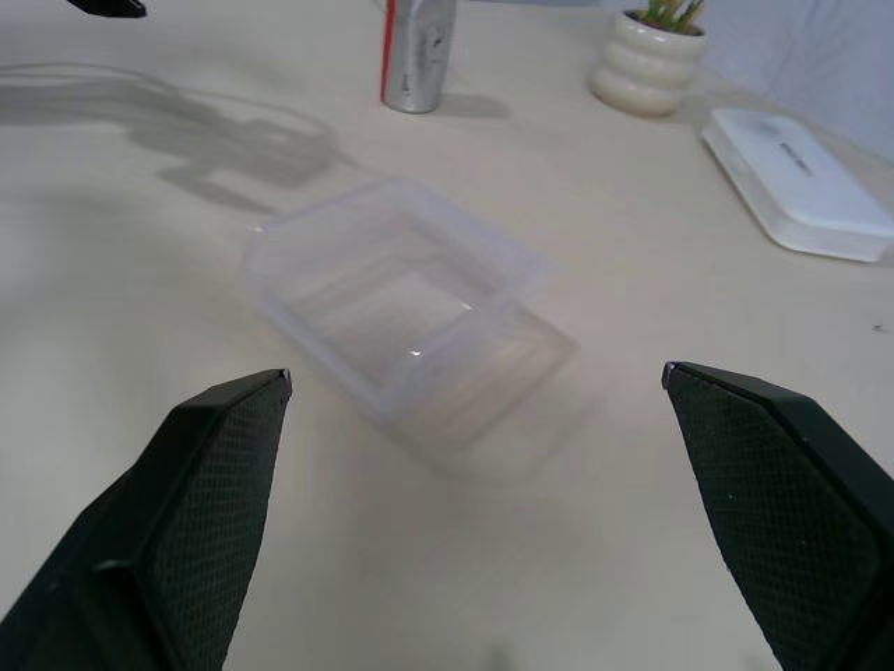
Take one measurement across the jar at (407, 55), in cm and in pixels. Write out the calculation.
True size ≈ 5.3 cm
Endpoints: (385, 54), (449, 57)
Size in pixels = √((449 − 385)² + (57 − 54)²) = 64 px
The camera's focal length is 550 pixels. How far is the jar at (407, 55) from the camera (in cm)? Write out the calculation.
Distance from the camera = focal length × true size ÷ size in pixels = 550 × 5.3 ÷ 64 = 45.5 cm
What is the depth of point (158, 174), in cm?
33.2
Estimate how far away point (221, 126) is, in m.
0.386
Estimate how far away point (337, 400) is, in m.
0.231
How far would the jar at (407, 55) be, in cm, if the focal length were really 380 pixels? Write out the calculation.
Distance from the camera = focal length × true size ÷ size in pixels = 380 × 5.3 ÷ 64 = 31.5 cm
